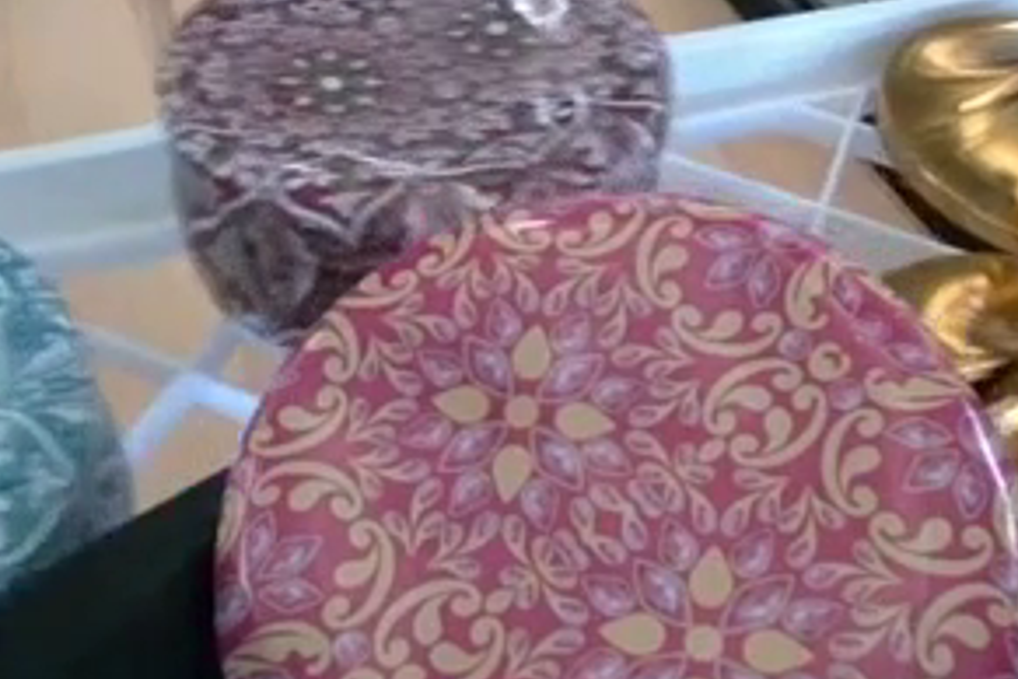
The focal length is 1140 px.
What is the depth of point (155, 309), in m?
0.347
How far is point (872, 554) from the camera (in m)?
0.082
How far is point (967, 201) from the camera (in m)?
0.179
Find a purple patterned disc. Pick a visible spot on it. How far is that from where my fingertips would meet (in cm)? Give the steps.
Where the fingertips would meet: at (624, 523), depth ≈ 10.9 cm
Purple patterned disc: at (421, 75), depth ≈ 13.1 cm
Forward = object depth - fingertip depth = 13.1 - 10.9 = 2.2 cm
Right of the fingertips ≈ -2.1 cm
Down from the fingertips ≈ -4.8 cm
Total distance = √(forward² + right² + down²) = √(2.2² + (-2.1)² + (-4.8)²) = 5.7 cm
